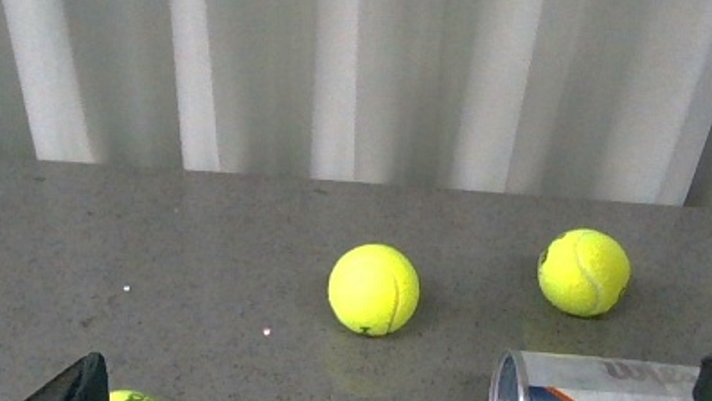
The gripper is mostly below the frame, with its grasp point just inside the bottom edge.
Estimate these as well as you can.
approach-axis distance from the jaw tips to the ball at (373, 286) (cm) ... 34.3
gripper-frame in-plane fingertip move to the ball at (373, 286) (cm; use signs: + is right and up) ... [2.2, -21.5]
